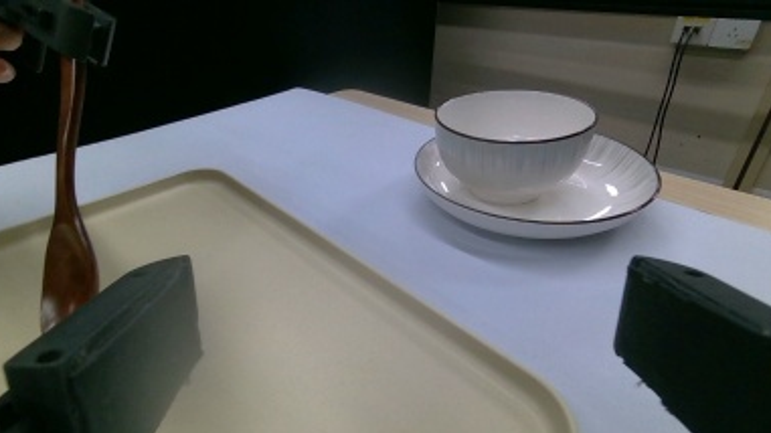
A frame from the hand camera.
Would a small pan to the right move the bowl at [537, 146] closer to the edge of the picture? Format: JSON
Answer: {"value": "no"}
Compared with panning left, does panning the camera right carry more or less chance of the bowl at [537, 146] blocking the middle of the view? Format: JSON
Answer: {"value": "more"}
